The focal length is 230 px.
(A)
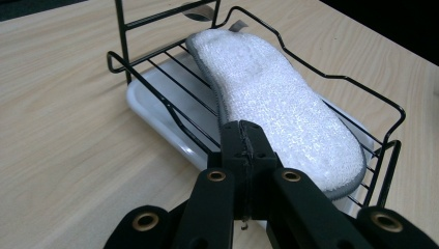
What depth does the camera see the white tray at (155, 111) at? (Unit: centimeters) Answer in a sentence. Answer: Looking through the camera, the white tray at (155, 111) is about 17.0 cm away.
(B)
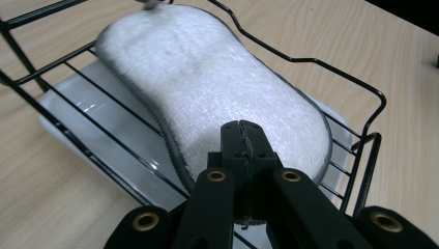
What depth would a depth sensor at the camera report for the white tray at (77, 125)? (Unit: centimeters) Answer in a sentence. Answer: The image puts the white tray at (77, 125) at a depth of 14.1 cm.
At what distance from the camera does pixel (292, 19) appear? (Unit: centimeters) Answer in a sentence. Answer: Relative to the camera, pixel (292, 19) sits at a depth of 28.8 cm.
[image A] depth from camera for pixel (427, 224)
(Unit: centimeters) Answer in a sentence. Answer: Pixel (427, 224) lies at roughly 19.1 cm from the camera.
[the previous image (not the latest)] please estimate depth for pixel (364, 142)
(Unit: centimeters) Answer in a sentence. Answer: The camera depth at pixel (364, 142) is 19.3 cm.
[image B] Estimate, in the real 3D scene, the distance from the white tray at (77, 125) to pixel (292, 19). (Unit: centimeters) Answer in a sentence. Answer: A straight line from the white tray at (77, 125) to pixel (292, 19) would be 27.2 cm long.
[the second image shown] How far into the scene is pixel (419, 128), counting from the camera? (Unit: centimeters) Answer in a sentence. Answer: Pixel (419, 128) appears at a camera distance of 22.5 cm.
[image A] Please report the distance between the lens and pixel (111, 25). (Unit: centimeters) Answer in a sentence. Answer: From where the picture was taken, pixel (111, 25) is about 24.9 cm away.
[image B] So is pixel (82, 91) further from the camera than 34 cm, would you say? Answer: No.
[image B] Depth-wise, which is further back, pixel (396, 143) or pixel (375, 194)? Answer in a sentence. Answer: Depth comparison of pixel (396, 143) and pixel (375, 194): the farther is pixel (396, 143).
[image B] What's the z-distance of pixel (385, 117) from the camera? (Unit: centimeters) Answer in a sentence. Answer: Relative to the camera, pixel (385, 117) sits at a depth of 22.4 cm.
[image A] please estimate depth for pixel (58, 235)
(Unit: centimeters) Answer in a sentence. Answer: The image puts pixel (58, 235) at a depth of 12.9 cm.
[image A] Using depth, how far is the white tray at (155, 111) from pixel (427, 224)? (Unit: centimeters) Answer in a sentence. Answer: Taking depth into account, the white tray at (155, 111) and pixel (427, 224) are 24.5 cm apart.
